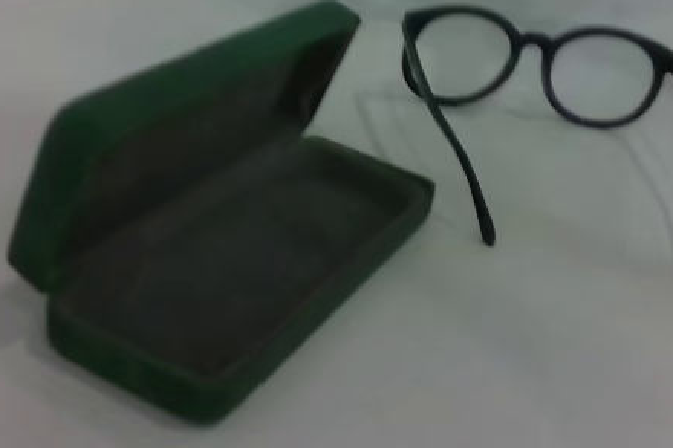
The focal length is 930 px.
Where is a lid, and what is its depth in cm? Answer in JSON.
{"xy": [139, 141], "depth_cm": 26.4}
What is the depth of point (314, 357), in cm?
29.7
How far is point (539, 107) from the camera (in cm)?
51.5
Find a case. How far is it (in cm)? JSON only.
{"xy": [195, 234], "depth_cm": 32.6}
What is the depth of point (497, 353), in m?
0.314
